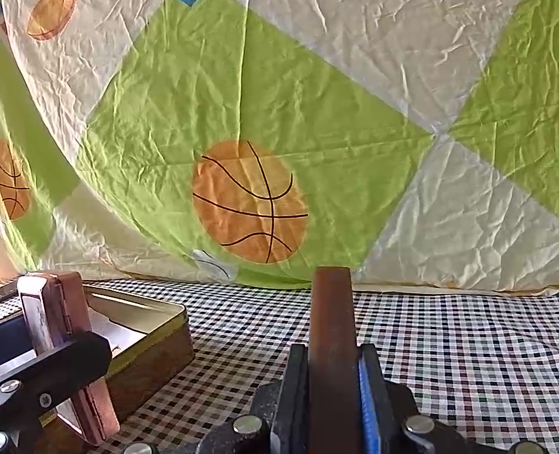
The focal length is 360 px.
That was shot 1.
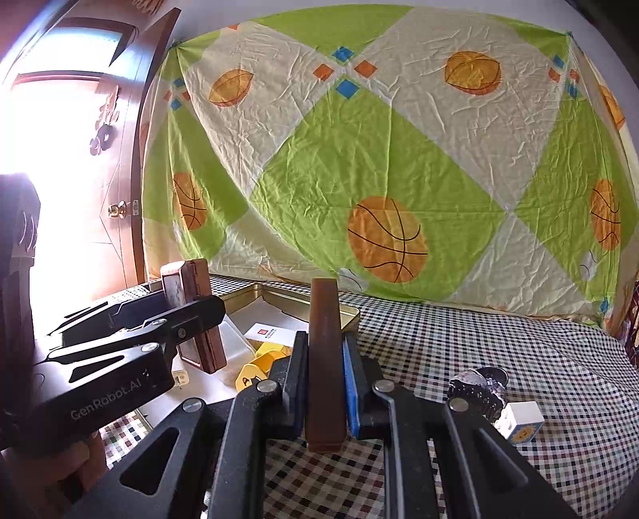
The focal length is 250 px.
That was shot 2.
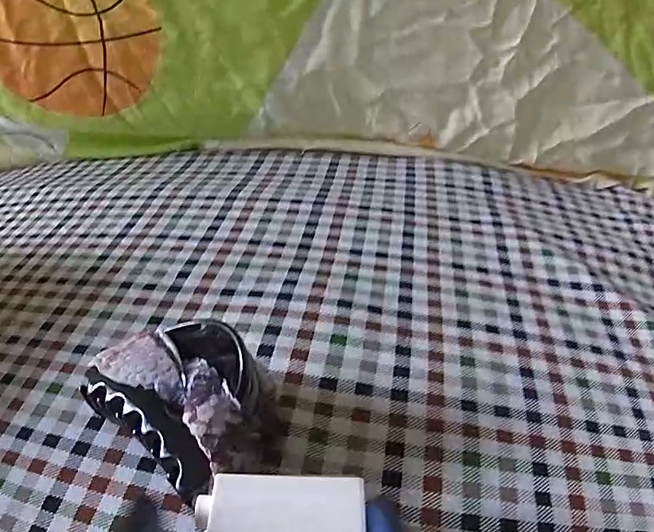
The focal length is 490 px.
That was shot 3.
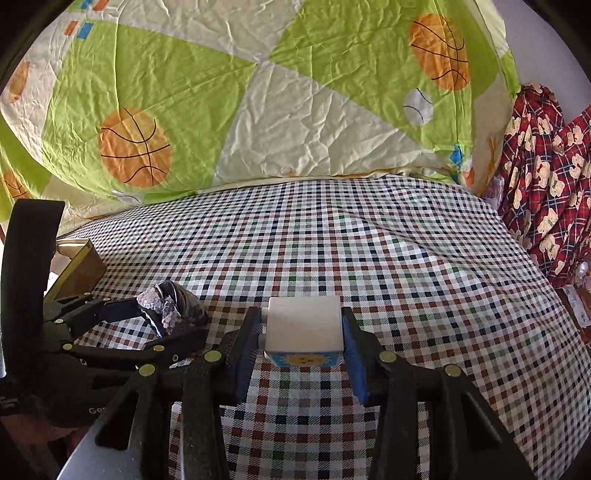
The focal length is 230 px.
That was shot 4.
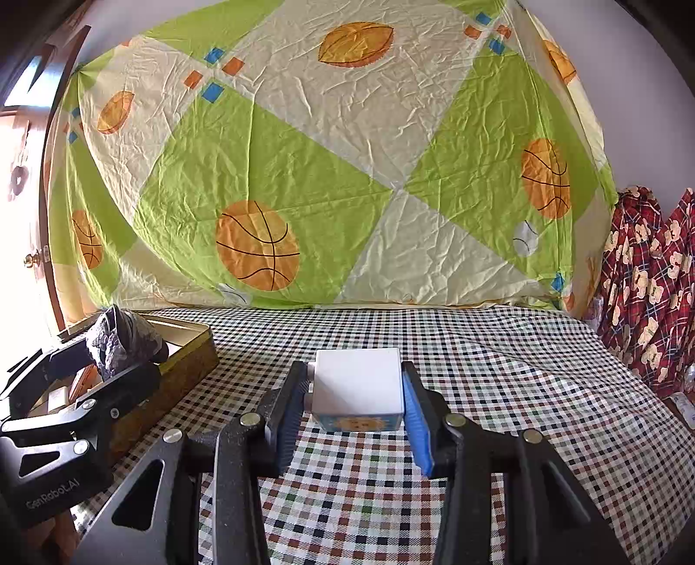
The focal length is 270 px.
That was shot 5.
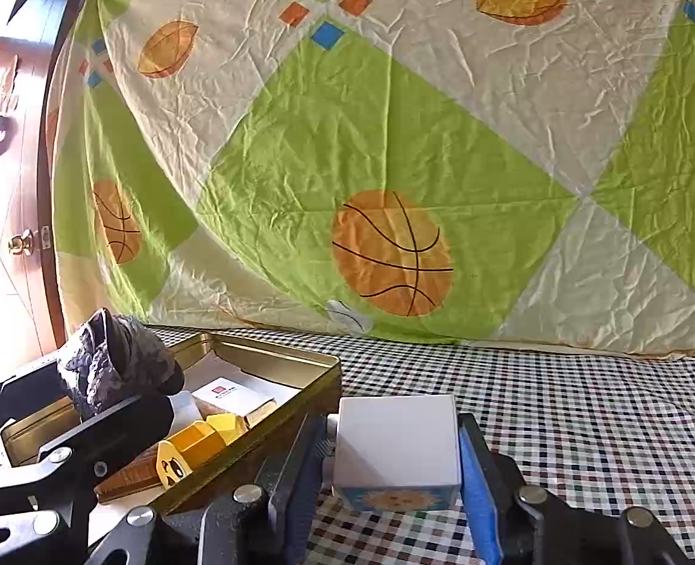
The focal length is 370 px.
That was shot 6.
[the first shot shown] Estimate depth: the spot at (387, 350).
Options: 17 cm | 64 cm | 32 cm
32 cm
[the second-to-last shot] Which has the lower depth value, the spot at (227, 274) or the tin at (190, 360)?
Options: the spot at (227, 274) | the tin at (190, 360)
the tin at (190, 360)
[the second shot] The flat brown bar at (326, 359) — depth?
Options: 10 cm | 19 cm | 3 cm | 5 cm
10 cm
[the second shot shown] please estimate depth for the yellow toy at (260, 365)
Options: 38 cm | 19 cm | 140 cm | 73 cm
19 cm
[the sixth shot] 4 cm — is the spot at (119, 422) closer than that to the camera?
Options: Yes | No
No
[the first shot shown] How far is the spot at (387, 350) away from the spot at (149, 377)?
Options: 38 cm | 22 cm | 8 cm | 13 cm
22 cm
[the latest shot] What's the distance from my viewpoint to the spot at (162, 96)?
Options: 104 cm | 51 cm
51 cm
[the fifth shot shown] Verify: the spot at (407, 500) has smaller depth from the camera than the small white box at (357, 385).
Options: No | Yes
No
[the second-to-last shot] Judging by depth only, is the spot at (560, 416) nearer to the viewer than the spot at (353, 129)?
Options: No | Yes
Yes
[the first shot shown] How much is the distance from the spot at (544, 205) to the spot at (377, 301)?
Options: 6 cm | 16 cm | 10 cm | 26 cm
26 cm
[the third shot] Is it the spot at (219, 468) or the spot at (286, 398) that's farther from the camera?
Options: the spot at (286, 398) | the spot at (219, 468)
the spot at (286, 398)
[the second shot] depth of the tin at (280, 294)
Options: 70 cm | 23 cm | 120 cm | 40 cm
40 cm
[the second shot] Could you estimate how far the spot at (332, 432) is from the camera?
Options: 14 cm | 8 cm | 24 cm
8 cm
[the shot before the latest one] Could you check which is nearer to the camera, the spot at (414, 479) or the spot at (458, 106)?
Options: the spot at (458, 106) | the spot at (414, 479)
the spot at (414, 479)
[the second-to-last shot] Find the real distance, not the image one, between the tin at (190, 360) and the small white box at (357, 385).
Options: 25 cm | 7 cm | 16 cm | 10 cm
25 cm
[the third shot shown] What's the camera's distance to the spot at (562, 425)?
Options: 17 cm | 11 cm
17 cm
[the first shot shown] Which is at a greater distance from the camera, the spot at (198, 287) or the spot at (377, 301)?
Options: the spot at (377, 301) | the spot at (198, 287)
the spot at (198, 287)
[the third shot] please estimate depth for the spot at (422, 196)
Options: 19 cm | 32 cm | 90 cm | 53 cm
32 cm
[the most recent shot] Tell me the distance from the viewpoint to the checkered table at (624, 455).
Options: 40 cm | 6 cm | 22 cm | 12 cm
22 cm
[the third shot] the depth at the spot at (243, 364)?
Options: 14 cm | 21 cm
14 cm
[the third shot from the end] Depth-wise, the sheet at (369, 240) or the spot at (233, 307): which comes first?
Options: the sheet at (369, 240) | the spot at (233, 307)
the spot at (233, 307)
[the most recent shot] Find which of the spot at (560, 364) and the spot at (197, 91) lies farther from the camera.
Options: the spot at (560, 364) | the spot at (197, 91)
the spot at (197, 91)
